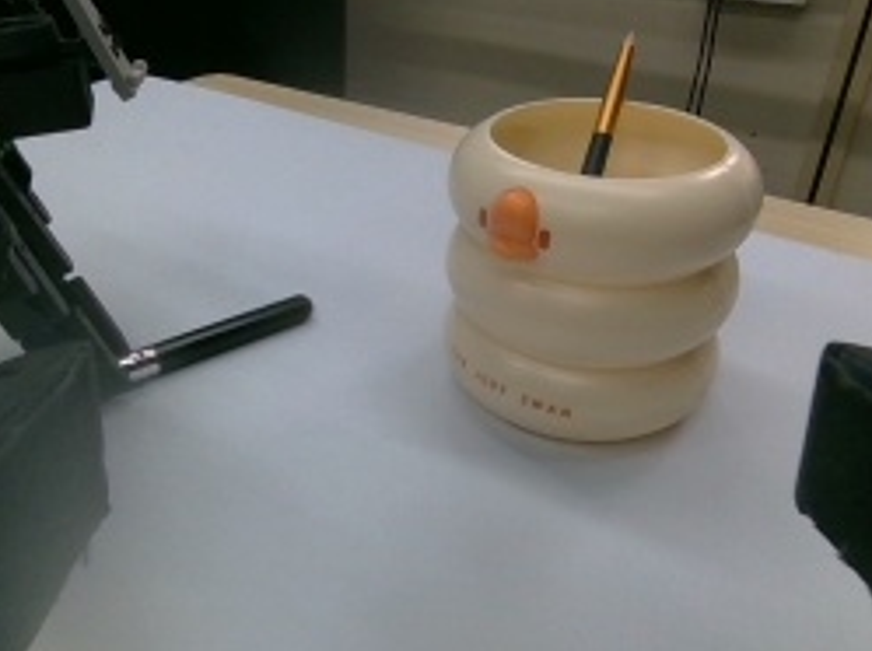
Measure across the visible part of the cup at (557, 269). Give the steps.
True size ≈ 9.4 cm
Edge pixels: (450, 269), (737, 269)
Apparent size = 737 − 450 = 287 px
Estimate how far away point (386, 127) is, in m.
0.61
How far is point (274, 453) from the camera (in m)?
0.27
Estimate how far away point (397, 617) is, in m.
0.21
